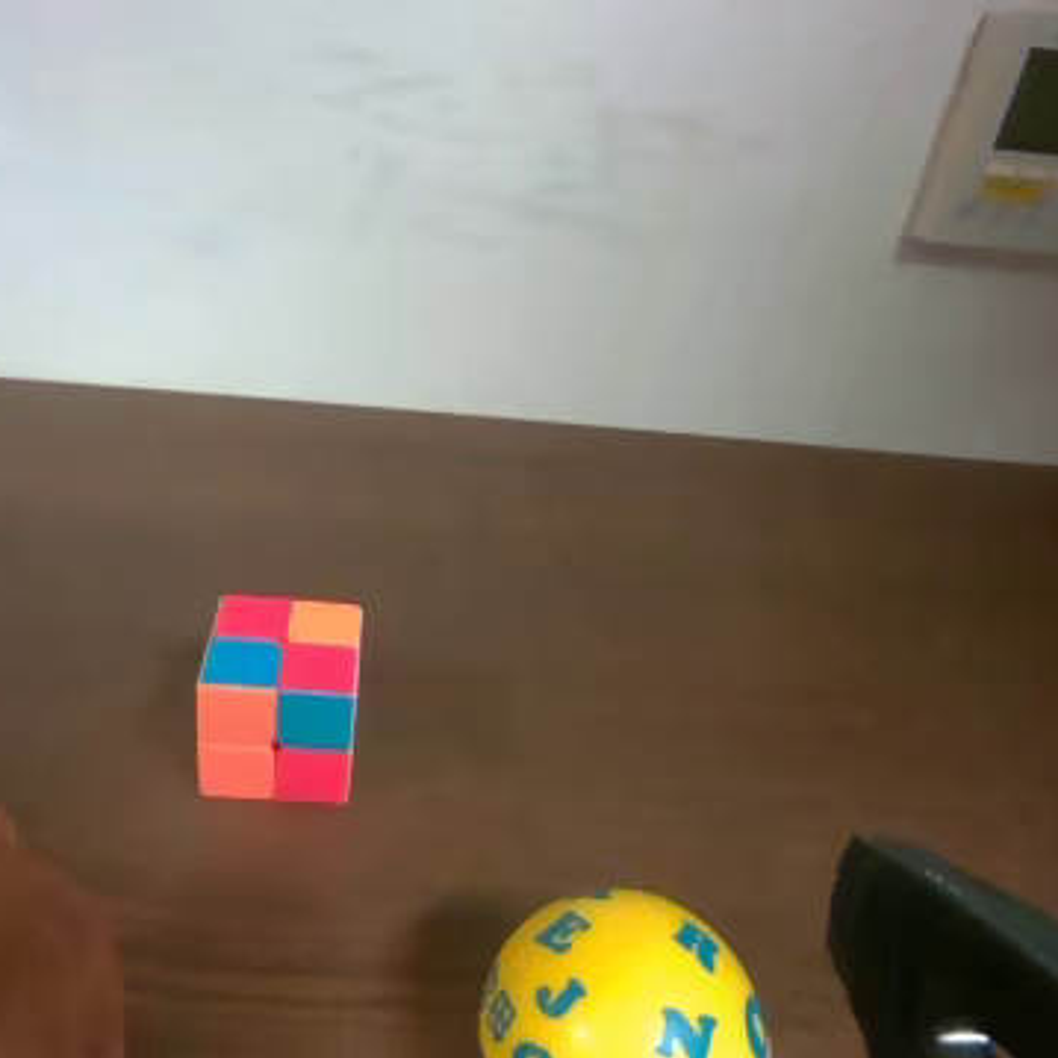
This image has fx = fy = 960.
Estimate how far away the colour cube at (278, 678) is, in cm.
32.6
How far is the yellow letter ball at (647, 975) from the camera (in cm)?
21.5
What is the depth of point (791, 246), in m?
0.578
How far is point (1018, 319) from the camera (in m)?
0.602
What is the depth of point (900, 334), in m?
0.607
